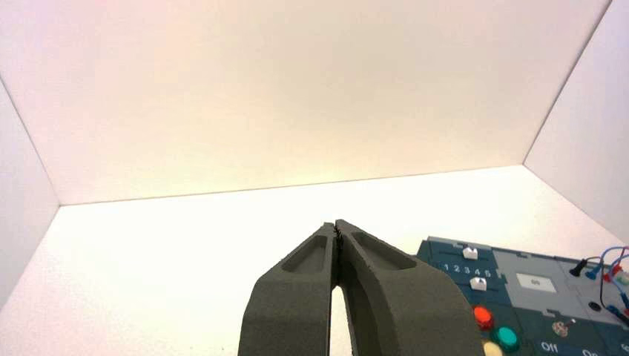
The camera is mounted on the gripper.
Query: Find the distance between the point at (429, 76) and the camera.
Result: About 0.66 metres
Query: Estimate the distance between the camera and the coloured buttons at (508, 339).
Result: About 0.38 metres
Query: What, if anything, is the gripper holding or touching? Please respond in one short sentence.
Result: The gripper does not appear to be holding anything.
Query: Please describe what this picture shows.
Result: The picture shows a dark gripper above a pale surface enclosed by light walls, with a dark control panel bearing buttons, switches and cables at the lower right.
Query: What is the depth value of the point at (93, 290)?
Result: About 0.50 metres
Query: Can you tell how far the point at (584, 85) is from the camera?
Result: About 0.72 metres
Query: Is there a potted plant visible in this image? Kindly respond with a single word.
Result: No
